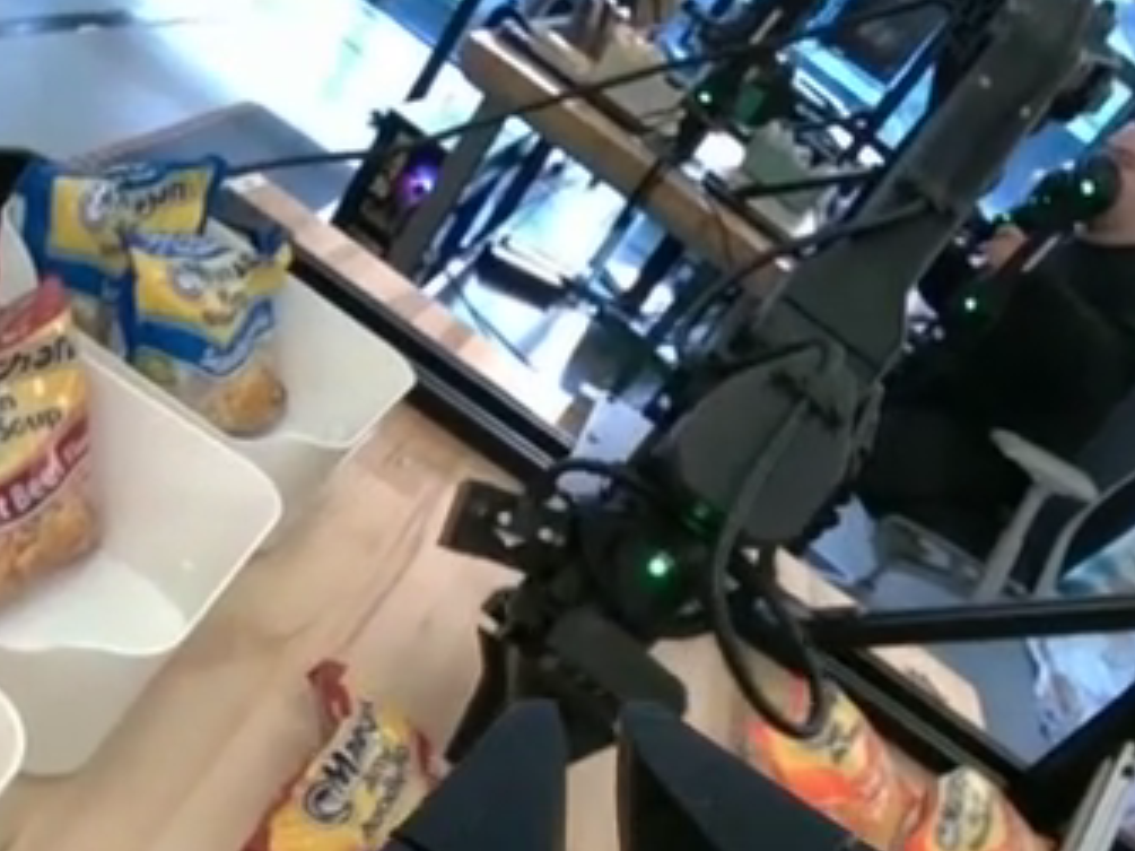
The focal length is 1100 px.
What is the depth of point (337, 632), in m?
0.568
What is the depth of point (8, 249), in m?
0.483
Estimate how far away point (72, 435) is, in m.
0.434
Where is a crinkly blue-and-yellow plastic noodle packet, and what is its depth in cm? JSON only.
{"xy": [194, 293], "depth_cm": 53.0}
